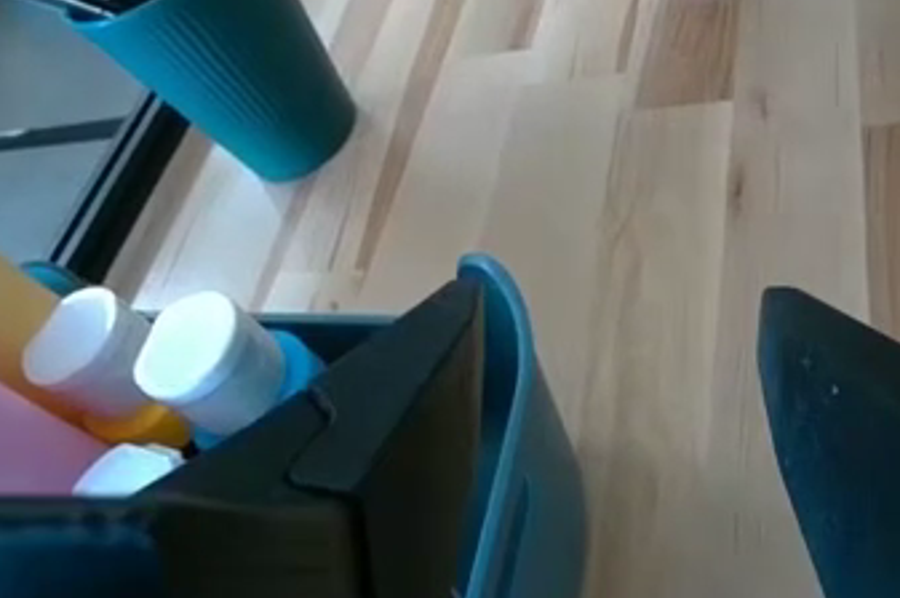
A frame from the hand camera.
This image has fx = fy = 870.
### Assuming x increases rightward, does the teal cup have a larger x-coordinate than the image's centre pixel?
no

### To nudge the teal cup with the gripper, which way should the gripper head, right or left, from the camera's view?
left

